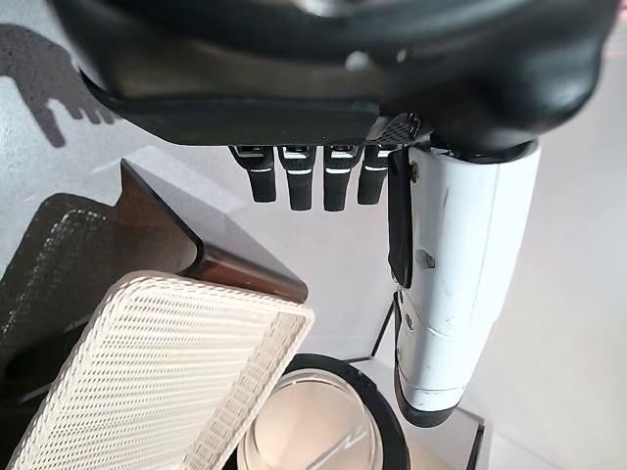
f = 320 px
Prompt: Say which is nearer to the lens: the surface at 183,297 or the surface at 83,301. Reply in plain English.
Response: Looking at the surface at 183,297 and the surface at 83,301, what sits nearer the lens is the surface at 183,297.

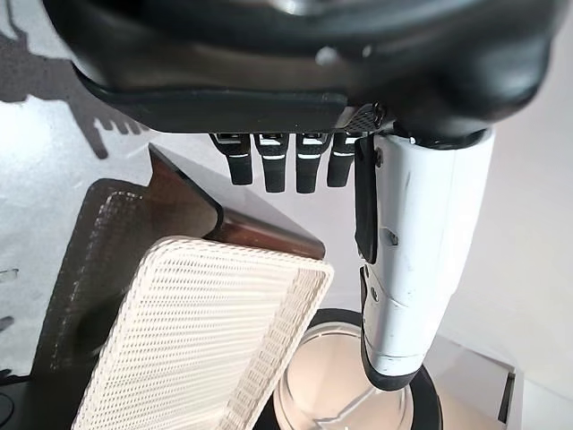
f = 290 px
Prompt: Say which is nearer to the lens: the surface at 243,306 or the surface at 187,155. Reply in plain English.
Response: Looking at the surface at 243,306 and the surface at 187,155, what sits nearer the lens is the surface at 243,306.

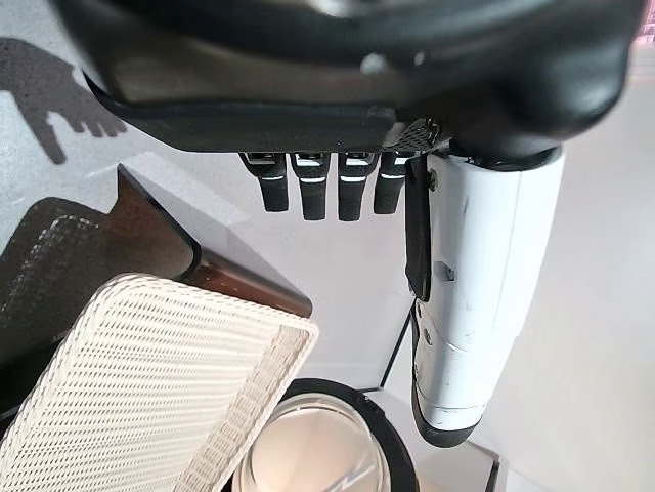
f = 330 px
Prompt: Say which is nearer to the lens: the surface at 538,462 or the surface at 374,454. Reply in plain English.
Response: Looking at the surface at 538,462 and the surface at 374,454, what sits nearer the lens is the surface at 374,454.

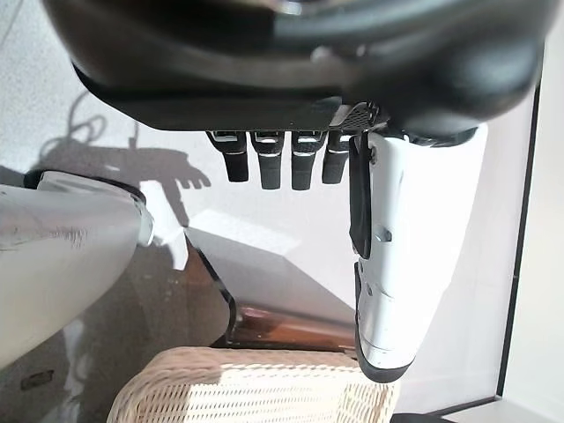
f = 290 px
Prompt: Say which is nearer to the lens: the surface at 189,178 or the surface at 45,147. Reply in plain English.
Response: Looking at the surface at 189,178 and the surface at 45,147, what sits nearer the lens is the surface at 45,147.

